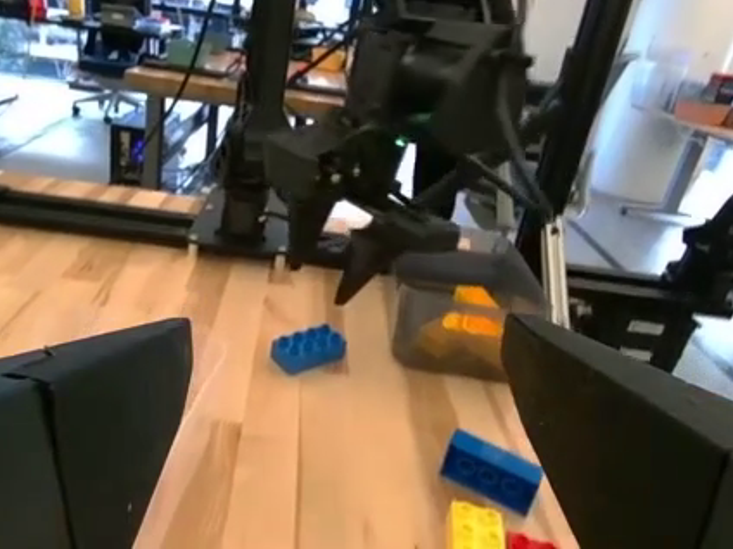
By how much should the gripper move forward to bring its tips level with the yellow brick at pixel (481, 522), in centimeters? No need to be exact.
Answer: 17 centimeters
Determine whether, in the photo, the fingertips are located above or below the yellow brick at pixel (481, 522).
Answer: Above
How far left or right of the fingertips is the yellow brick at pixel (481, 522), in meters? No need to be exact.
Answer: Right by 0.11 meters
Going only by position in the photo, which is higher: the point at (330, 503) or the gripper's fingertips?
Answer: The gripper's fingertips
